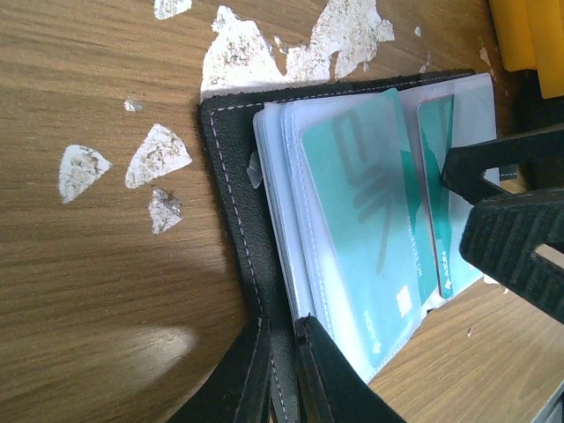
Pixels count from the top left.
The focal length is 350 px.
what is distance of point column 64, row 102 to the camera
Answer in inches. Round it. Estimated at 3 inches.
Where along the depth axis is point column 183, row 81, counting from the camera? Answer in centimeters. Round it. Close to 9 centimeters.
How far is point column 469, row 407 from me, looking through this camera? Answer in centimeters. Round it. 20 centimeters, roughly.
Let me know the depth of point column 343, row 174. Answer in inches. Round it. Depth: 4 inches.
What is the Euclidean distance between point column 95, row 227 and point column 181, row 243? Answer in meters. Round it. Estimated: 0.02 meters.
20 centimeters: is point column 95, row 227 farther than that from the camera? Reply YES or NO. NO
